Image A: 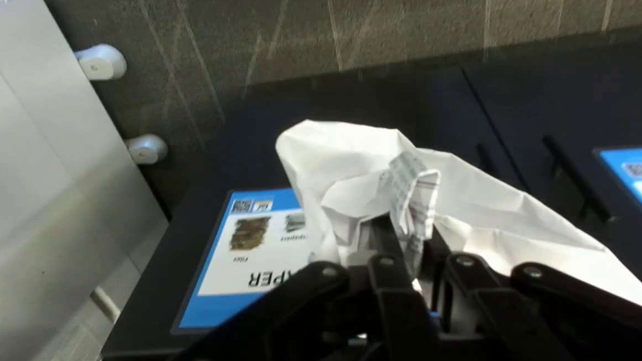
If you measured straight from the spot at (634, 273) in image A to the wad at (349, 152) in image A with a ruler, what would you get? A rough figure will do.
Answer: 34 centimeters
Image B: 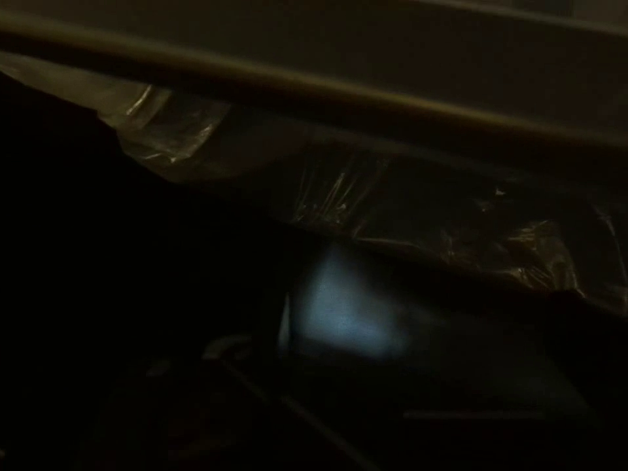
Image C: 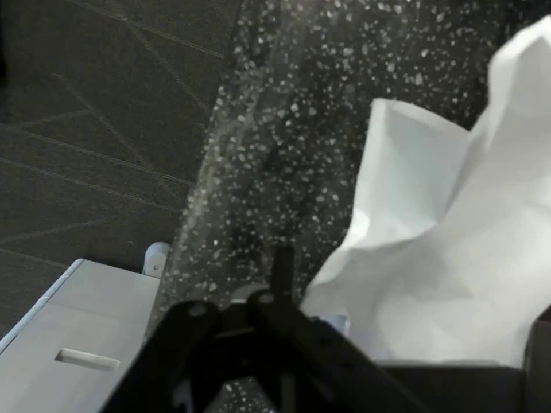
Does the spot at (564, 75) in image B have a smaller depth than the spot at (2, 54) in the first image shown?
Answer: yes
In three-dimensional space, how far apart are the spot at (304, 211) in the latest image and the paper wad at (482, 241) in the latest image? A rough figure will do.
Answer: 7 centimeters
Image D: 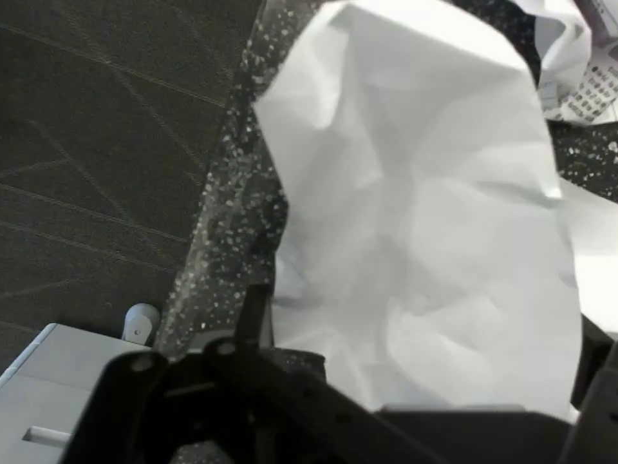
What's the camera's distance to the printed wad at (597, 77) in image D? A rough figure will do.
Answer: 15 centimeters
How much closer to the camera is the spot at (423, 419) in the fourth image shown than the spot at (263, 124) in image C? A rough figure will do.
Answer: 6 centimeters
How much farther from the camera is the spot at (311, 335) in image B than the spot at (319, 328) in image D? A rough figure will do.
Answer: 50 centimeters
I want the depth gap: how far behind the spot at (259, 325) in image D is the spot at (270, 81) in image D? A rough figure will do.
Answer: 3 centimeters
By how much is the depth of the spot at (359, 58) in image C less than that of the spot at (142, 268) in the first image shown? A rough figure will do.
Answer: 88 centimeters
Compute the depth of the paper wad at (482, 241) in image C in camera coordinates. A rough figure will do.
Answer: 12 centimeters
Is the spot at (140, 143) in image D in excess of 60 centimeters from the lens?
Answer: yes
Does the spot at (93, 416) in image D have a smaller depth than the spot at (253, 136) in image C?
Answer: yes
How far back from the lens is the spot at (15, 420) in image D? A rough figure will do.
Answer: 74 centimeters
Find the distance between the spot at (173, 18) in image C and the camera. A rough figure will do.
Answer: 92 centimeters
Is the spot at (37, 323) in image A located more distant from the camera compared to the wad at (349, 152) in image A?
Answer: yes
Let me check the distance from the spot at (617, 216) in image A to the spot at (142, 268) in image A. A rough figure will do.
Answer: 99 centimeters
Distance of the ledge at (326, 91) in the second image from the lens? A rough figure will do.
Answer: 8 centimeters
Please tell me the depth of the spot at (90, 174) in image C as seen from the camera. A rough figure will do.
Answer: 103 centimeters
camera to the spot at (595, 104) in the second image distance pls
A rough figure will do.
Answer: 7 centimeters
